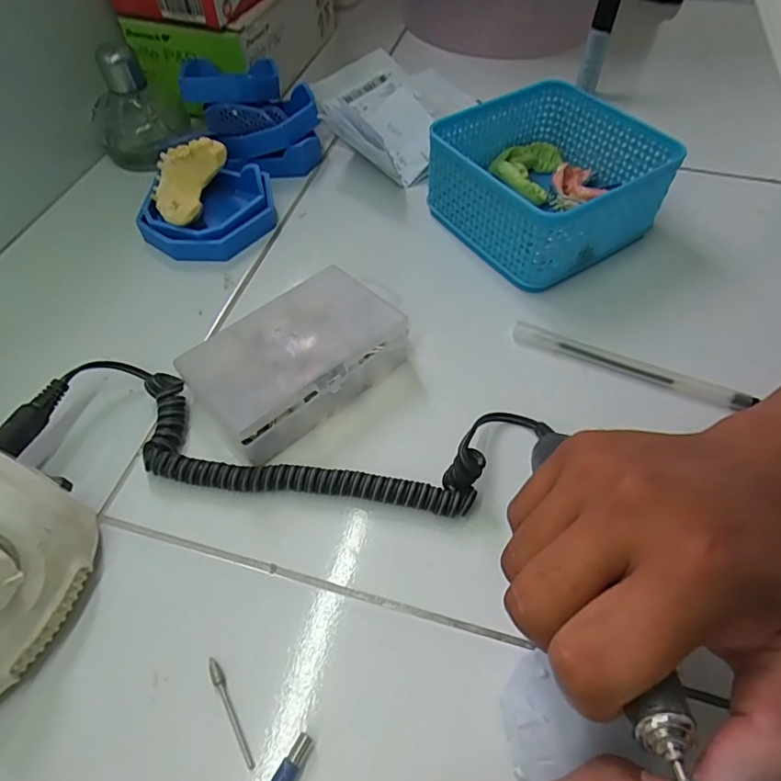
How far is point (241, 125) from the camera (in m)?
0.40
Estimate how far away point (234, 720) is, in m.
0.22
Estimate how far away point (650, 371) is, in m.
0.31
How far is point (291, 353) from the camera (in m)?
0.29
